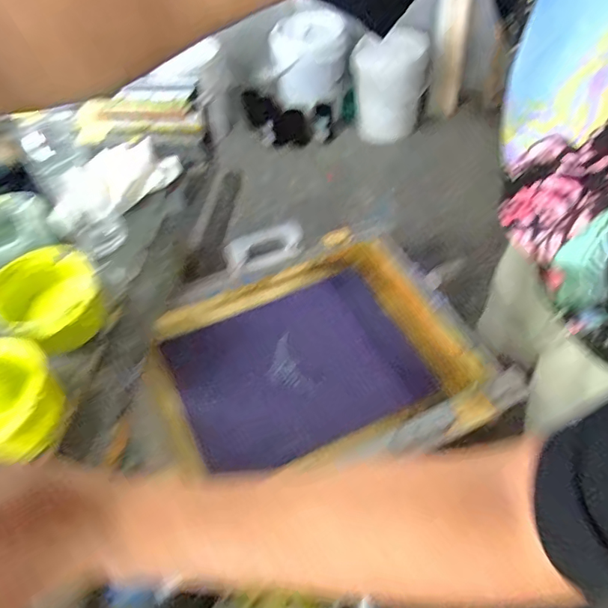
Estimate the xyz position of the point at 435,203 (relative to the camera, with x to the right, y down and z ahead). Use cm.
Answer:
(52.2, -40.0, 190.4)

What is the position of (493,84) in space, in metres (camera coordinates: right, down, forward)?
(0.854, -0.993, 2.166)

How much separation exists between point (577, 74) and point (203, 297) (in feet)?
1.87

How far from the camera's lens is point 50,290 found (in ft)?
1.92

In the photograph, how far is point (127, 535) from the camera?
272 mm

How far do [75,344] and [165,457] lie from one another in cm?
17.6

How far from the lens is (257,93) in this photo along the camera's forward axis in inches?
88.76

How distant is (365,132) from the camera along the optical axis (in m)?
2.23

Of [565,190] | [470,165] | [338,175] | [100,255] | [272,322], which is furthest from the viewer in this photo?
[338,175]

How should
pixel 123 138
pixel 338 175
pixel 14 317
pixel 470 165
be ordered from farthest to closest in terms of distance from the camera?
1. pixel 338 175
2. pixel 470 165
3. pixel 123 138
4. pixel 14 317

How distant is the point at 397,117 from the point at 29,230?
1968 mm

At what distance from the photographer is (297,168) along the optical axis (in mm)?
2163

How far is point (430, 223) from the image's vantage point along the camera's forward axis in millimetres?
1853

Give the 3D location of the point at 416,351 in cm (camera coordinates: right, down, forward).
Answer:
(16.2, 6.8, 68.8)

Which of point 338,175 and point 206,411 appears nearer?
point 206,411

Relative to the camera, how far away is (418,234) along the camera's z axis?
6.076ft

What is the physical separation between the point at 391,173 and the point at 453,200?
43.0cm

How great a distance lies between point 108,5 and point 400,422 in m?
0.53

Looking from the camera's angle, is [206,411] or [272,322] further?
[272,322]

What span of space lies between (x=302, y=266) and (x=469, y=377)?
30.4cm

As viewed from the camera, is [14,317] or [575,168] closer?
[575,168]

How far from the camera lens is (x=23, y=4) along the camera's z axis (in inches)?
10.45

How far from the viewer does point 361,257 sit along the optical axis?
79.7cm
